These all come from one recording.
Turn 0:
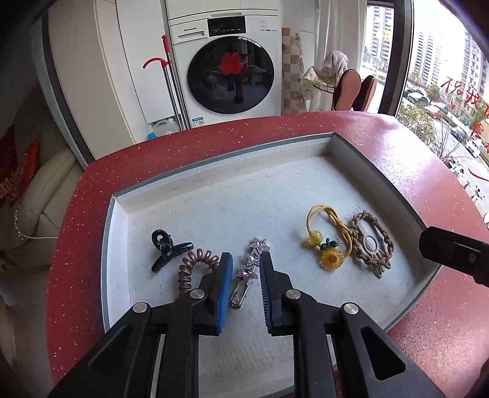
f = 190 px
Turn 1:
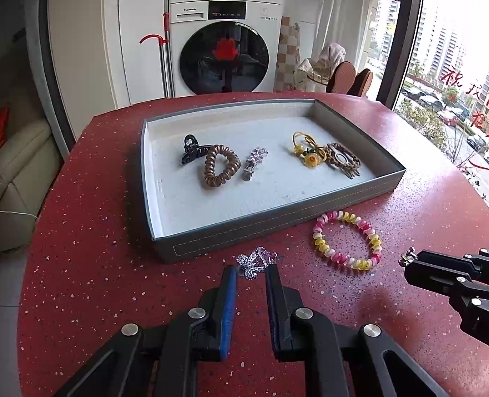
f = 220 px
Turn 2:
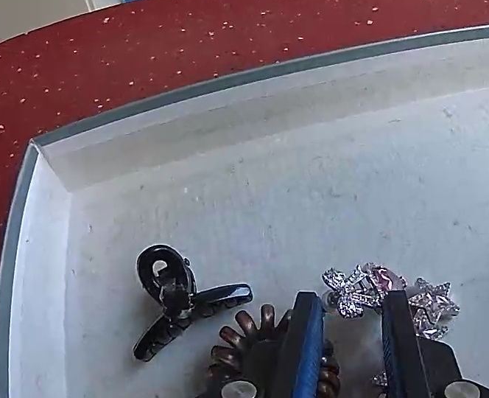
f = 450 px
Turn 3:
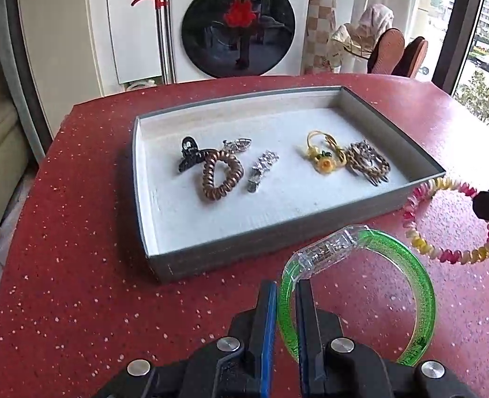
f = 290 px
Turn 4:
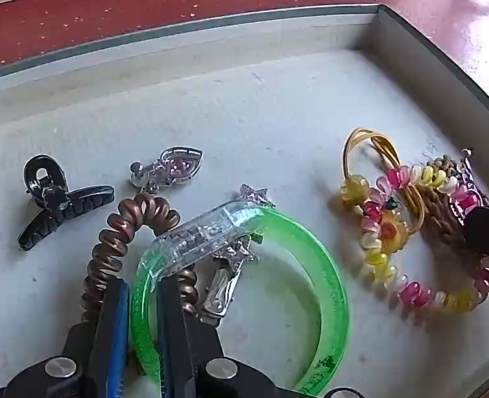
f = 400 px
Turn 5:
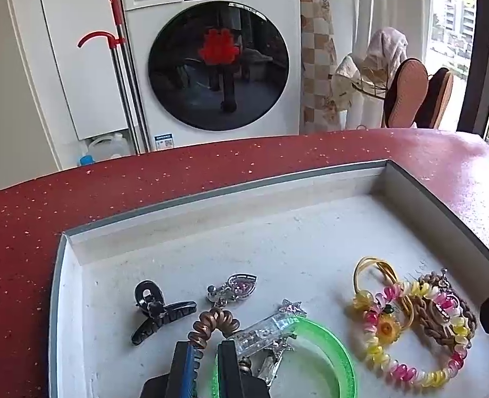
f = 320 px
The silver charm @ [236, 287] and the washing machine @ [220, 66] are 1023 millimeters apart.
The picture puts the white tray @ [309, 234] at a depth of 246 millimeters.
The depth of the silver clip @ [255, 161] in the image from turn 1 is 247 millimeters.
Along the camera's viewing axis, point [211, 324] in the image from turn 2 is 149 millimeters out.
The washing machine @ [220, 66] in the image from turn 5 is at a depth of 1073 millimeters.
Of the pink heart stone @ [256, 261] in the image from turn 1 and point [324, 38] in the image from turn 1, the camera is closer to the pink heart stone @ [256, 261] in the image from turn 1.
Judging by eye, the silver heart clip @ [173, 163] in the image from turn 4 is 170 millimeters from the camera.
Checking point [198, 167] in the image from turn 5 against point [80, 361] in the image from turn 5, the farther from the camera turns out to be point [198, 167] in the image from turn 5.
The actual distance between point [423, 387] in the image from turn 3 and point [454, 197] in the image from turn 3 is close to 297 millimeters.
